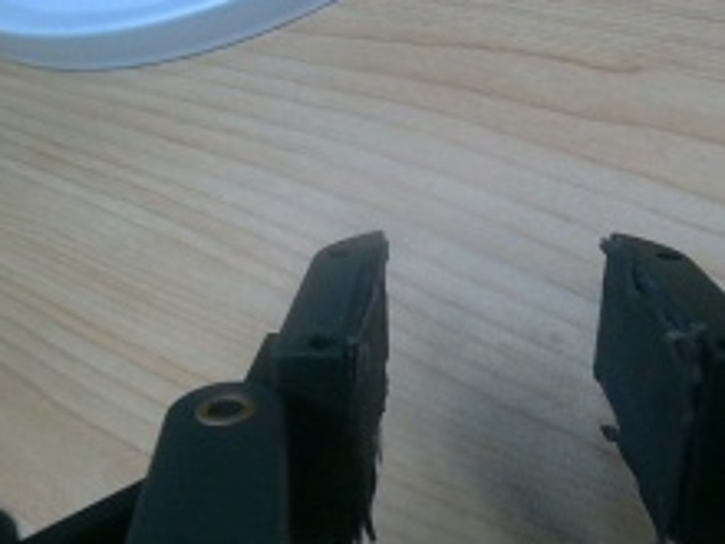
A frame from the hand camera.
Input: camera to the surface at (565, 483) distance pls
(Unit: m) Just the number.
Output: 0.113
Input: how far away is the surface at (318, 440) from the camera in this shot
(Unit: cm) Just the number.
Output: 7.7
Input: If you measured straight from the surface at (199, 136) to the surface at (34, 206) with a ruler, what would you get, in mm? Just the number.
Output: 44
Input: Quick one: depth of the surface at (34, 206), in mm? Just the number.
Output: 185
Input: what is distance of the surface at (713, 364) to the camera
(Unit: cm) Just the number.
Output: 6.6
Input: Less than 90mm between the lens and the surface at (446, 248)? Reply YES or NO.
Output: NO
